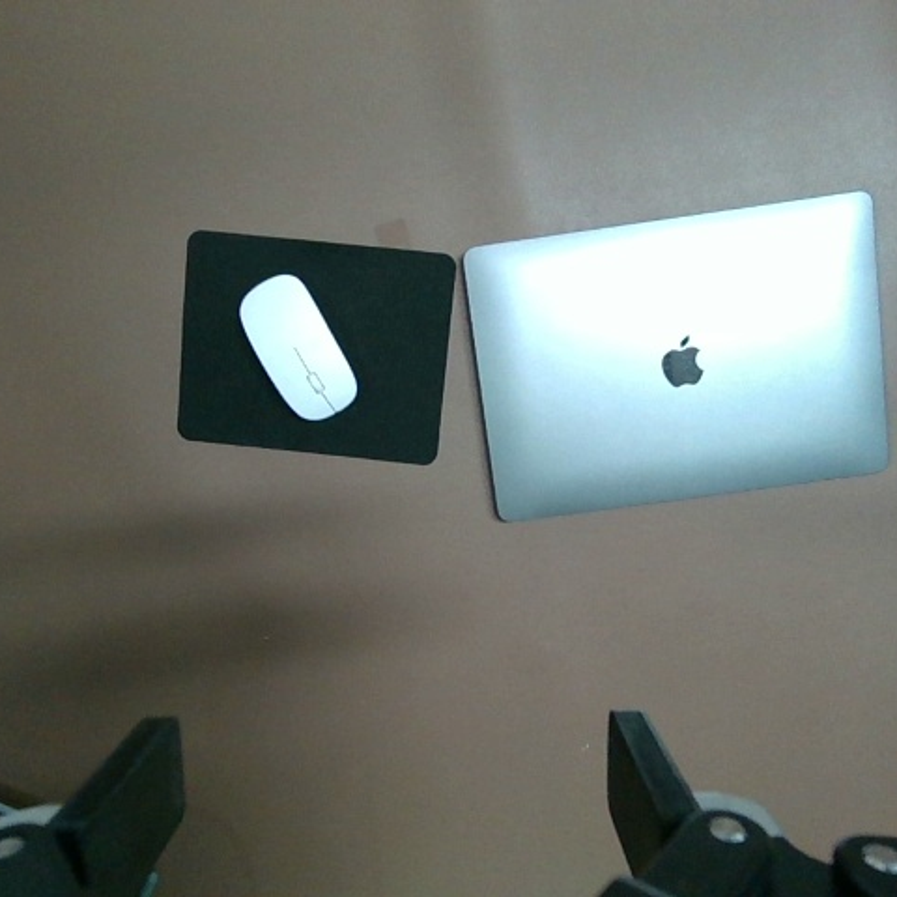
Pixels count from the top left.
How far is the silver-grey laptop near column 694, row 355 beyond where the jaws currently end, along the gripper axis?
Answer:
Approx. 390mm.
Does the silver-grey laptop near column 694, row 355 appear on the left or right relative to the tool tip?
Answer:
Right.
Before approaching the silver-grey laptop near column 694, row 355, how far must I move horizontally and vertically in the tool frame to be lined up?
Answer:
Right by 197mm, up by 104mm.
